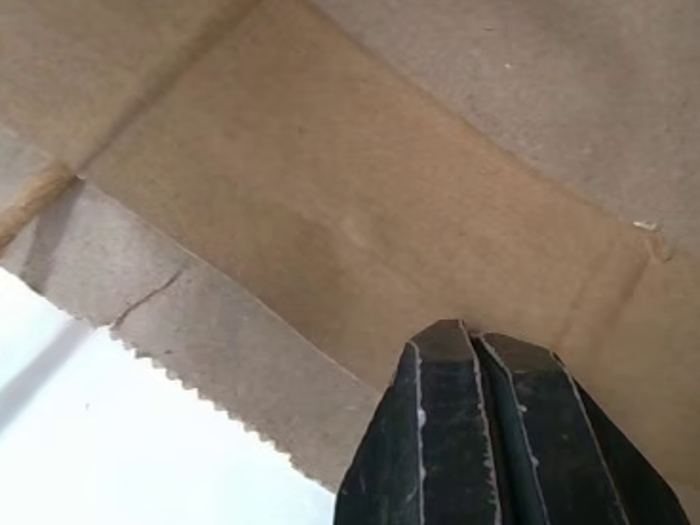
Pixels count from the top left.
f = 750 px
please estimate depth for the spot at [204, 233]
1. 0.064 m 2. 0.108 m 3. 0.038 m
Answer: 2. 0.108 m
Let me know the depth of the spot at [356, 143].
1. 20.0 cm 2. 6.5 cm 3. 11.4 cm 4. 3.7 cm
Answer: 3. 11.4 cm
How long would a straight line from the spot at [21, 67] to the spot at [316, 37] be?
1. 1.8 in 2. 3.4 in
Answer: 1. 1.8 in
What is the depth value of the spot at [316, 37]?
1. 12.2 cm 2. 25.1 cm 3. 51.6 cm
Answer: 1. 12.2 cm
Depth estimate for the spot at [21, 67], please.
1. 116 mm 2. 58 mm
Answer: 1. 116 mm
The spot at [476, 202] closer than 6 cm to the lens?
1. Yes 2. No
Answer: 2. No
